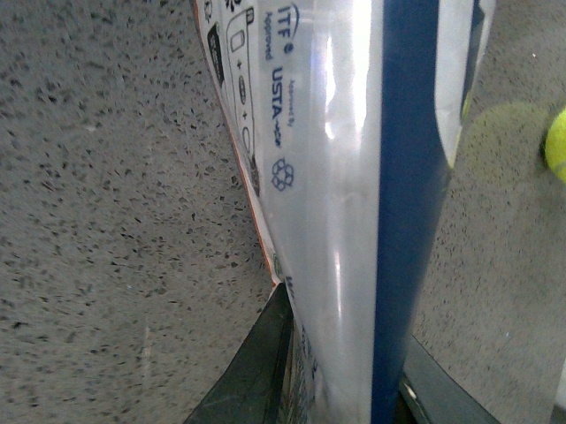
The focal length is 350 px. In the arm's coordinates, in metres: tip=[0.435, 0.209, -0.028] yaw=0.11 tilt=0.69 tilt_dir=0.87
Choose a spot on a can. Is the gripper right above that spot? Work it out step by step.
Can: pixel (354, 222)
Going straight down, the gripper lands at: (234, 261)
Offset right in the picture ≈ -0.019 m (measured parallel to the ground, though from here the point appears right of the landing spot)
Offset up in the picture ≈ 0.024 m
Picture right, in the arm's axes = (cos(yaw), sin(yaw)) = (cos(0.11), sin(0.11)) = (0.994, 0.110)
Picture up, in the arm's axes = (-sin(yaw), cos(yaw)) = (-0.110, 0.994)
Move = offset right * picture right + offset up * picture up = -0.019 * (0.994, 0.110) + 0.024 * (-0.110, 0.994) = (-0.022, 0.022) m
Target = tip + move = (0.435, 0.209) + (-0.022, 0.022) = (0.413, 0.231) m
Distance to move = sqrt((-0.022)^2 + 0.022^2) = 0.031 m
Lined up (within 0.02 m)? 0.031 >= 0.02, so no
